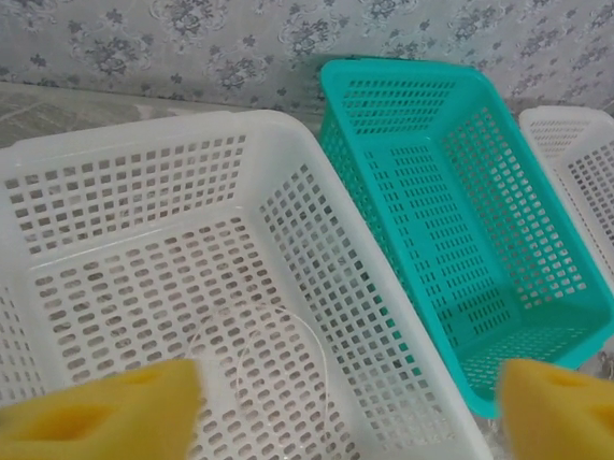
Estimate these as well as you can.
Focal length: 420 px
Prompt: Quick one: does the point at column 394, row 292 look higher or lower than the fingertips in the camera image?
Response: higher

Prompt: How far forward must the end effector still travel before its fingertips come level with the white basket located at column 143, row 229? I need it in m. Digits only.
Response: 0.245

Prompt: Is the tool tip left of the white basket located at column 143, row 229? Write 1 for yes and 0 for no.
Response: 0

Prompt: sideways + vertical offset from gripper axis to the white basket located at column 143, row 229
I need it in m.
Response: left 0.172; down 0.084

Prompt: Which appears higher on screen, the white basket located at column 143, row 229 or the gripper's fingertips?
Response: the white basket located at column 143, row 229

